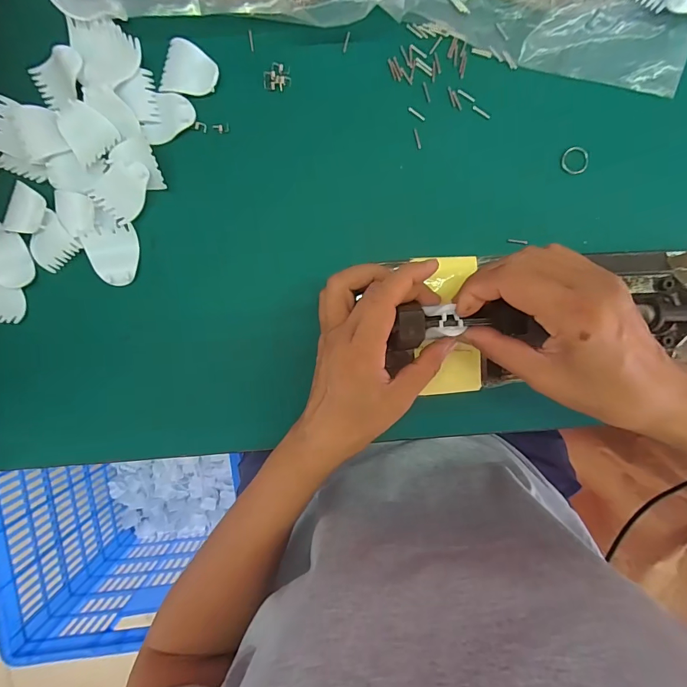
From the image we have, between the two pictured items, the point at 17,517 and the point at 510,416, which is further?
the point at 17,517

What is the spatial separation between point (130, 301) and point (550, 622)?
346 millimetres

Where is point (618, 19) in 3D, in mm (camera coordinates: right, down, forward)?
(209, -247, 301)

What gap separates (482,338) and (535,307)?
0.048 metres

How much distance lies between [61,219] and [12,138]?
0.231 ft

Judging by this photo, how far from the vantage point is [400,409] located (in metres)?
0.282

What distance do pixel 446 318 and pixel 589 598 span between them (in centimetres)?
17.1

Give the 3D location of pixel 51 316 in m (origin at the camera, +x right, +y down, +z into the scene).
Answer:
(-0.240, -0.023, 0.326)

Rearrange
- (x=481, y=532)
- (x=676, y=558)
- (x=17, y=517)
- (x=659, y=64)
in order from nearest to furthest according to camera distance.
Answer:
1. (x=481, y=532)
2. (x=659, y=64)
3. (x=676, y=558)
4. (x=17, y=517)

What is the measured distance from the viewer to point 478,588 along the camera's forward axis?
217 mm

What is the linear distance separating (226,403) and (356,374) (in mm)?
155

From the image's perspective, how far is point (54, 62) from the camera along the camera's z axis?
0.303 metres

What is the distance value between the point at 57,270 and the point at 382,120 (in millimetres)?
287

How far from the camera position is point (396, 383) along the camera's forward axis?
0.278 m

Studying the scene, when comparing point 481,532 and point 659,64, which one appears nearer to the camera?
point 481,532

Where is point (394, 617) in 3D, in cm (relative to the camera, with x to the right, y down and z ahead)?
(2.6, 14.2, 20.5)

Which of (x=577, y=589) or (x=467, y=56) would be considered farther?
(x=467, y=56)

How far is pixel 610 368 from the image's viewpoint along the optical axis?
0.212 meters

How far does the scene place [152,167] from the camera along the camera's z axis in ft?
0.998

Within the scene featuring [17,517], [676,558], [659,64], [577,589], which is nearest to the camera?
[577,589]

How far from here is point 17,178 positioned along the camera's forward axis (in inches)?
12.08

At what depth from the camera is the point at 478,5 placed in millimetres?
305

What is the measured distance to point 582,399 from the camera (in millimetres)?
228
